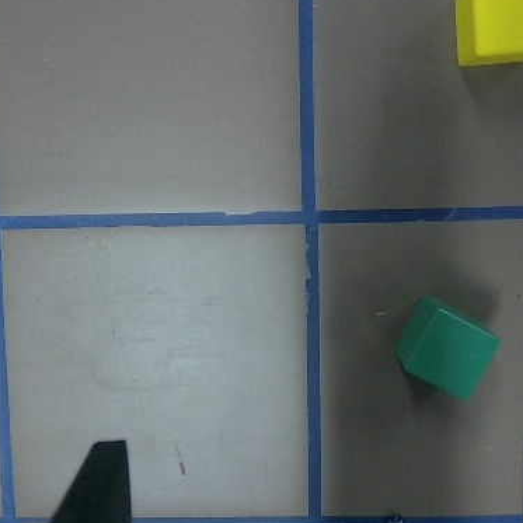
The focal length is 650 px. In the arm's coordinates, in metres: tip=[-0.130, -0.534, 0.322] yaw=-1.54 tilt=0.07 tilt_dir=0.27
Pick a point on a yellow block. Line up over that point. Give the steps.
Yellow block: pixel (502, 13)
Spot straight below the gripper: (299, 275)
Offset right in the image ≈ 0.131 m
Offset up in the image ≈ 0.174 m
Image right, in the arm's axes = (cos(yaw), sin(yaw)) = (cos(-1.54), sin(-1.54)) = (0.031, -1.000)
Image up, in the arm's axes = (-sin(yaw), cos(yaw)) = (1.000, 0.031)
Move = offset right * image right + offset up * image up = 0.131 * (0.031, -1.000) + 0.174 * (1.000, 0.031) = (0.178, -0.126) m
Goal = tip + move = (-0.130, -0.534) + (0.178, -0.126) = (0.048, -0.660) m
Length of the move = sqrt(0.178^2 + (-0.126)^2) = 0.218 m
Already lined up (within 0.02 m)? 0.218 >= 0.02, so no
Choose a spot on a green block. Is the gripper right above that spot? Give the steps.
Green block: pixel (443, 348)
Spot straight below the gripper: (299, 275)
Offset right in the image ≈ 0.095 m
Offset up in the image ≈ -0.044 m
Image right, in the arm's axes = (cos(yaw), sin(yaw)) = (cos(-1.54), sin(-1.54)) = (0.031, -1.000)
Image up, in the arm's axes = (-sin(yaw), cos(yaw)) = (1.000, 0.031)
Move = offset right * image right + offset up * image up = 0.095 * (0.031, -1.000) + (-0.044) * (1.000, 0.031) = (-0.041, -0.096) m
Goal = tip + move = (-0.130, -0.534) + (-0.041, -0.096) = (-0.171, -0.630) m
Length of the move = sqrt((-0.041)^2 + (-0.096)^2) = 0.104 m
Lined up (within 0.02 m)? 0.104 >= 0.02, so no
